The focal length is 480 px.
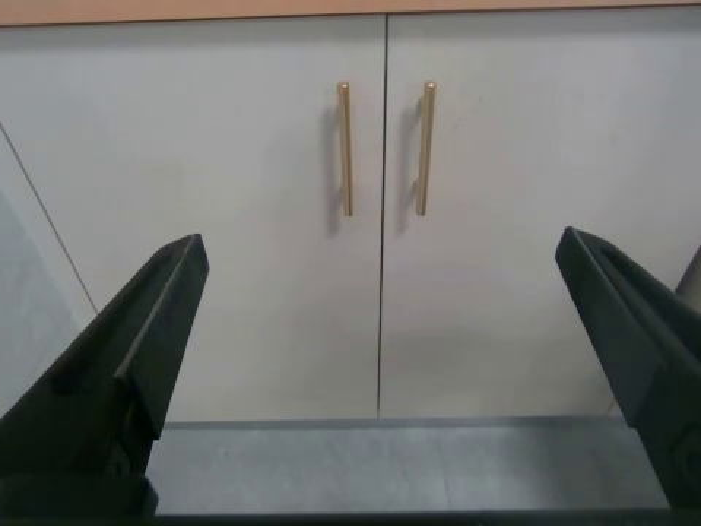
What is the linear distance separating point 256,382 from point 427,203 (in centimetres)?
42.5

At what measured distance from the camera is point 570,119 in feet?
1.621

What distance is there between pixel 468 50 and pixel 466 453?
0.746m

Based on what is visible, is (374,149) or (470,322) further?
(470,322)

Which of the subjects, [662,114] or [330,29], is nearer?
[330,29]

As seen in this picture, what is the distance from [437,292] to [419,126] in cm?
25.0

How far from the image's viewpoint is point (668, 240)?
1.964ft

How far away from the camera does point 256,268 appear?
626 millimetres

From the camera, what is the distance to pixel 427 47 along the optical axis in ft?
1.461

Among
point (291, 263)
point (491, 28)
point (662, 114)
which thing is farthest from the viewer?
point (291, 263)

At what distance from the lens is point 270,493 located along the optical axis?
0.873 metres

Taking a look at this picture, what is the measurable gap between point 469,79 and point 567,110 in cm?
11.1

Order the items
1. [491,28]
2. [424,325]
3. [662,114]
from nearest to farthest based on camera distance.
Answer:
[491,28] < [662,114] < [424,325]

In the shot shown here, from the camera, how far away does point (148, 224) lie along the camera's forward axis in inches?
22.70

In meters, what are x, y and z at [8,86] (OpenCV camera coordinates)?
(-0.343, -0.176, 0.470)

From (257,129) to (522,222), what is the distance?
0.332 m

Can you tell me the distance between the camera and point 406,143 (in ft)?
1.688

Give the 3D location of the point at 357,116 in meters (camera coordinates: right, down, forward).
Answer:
(0.007, -0.151, 0.491)

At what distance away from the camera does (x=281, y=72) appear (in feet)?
1.511

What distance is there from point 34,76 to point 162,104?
4.91 inches

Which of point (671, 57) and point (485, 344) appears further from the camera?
point (485, 344)

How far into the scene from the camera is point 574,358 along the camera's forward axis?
749 mm

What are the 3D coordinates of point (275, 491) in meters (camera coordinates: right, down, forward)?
(-0.140, 0.428, 0.875)
